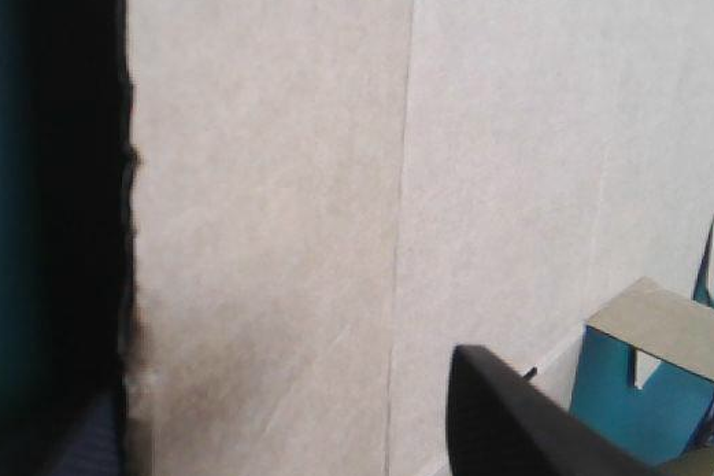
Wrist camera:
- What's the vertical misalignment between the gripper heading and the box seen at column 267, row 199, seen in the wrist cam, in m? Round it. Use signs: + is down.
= -0.03
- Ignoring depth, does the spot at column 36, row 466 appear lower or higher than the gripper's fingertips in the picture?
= lower
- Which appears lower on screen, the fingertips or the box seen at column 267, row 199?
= the fingertips
